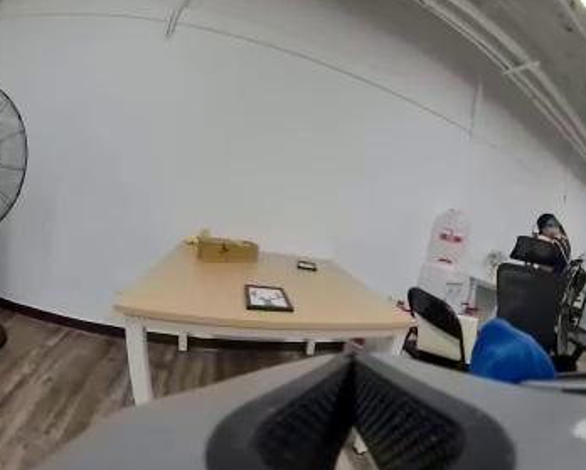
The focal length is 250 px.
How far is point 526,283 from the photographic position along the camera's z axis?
1.131 meters

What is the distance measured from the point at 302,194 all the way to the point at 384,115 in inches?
35.33

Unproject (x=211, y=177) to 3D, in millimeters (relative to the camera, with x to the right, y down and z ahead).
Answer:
(-512, -353, 1566)

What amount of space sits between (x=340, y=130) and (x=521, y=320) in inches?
67.61

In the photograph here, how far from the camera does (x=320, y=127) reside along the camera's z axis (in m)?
1.661

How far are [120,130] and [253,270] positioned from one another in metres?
1.213

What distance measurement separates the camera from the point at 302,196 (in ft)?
5.566

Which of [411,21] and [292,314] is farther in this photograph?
[411,21]

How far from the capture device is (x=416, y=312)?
4.294ft

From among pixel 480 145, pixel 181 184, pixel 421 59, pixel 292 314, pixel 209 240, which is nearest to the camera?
pixel 292 314

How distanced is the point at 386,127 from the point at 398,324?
5.009 feet

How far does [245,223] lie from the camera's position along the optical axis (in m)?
1.644

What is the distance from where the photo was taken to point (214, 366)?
1.536 meters

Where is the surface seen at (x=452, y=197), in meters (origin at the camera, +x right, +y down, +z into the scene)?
(1.408, -0.339, 1.971)

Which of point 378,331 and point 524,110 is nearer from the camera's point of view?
point 378,331

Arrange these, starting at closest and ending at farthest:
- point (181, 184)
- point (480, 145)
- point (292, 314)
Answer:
1. point (292, 314)
2. point (181, 184)
3. point (480, 145)

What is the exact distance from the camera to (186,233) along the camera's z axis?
1577 millimetres

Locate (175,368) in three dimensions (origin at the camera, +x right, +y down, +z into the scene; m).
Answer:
(-0.741, 0.807, 1.441)

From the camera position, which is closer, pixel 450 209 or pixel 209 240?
pixel 209 240

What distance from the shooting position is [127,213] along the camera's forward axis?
1.481 meters

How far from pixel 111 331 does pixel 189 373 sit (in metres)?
0.637

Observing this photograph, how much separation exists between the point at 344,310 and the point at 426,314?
649 millimetres

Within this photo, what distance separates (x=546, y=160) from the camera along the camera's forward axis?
2.267 metres
